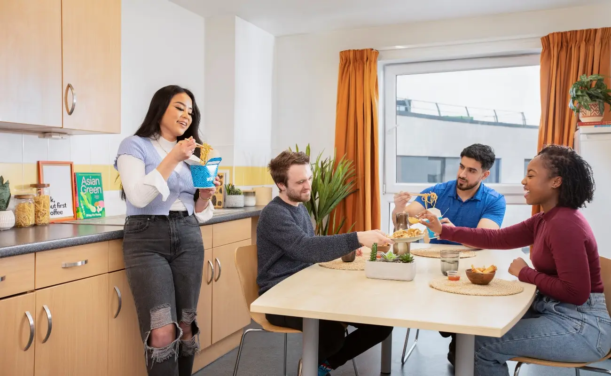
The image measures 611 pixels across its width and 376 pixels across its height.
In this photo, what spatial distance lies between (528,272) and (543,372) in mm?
1420

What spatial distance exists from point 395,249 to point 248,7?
2.75 m

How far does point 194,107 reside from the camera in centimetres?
256

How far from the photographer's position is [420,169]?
4926 mm

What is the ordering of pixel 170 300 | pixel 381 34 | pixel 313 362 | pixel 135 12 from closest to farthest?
pixel 313 362 < pixel 170 300 < pixel 135 12 < pixel 381 34

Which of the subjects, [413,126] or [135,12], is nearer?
[135,12]

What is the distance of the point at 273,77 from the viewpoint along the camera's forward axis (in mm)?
5141

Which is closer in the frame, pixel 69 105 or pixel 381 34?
pixel 69 105

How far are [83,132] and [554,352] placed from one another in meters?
2.61

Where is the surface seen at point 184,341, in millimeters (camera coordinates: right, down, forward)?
(-592, 751, 2520)

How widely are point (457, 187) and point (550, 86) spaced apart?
5.40ft

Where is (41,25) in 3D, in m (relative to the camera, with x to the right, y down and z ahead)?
(-1.27, -0.79, 2.48)

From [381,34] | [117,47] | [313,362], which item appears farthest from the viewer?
[381,34]

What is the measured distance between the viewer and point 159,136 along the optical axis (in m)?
2.45

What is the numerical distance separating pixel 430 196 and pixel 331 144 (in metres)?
1.83

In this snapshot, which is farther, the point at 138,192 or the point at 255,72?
the point at 255,72

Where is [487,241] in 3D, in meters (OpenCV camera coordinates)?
(0.90, 0.26, 2.53)

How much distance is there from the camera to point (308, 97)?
5.10 metres

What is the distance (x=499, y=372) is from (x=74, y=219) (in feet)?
8.00

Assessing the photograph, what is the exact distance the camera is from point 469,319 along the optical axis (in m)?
1.52

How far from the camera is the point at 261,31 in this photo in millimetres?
4922

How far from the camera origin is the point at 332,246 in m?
2.15

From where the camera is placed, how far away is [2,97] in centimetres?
231
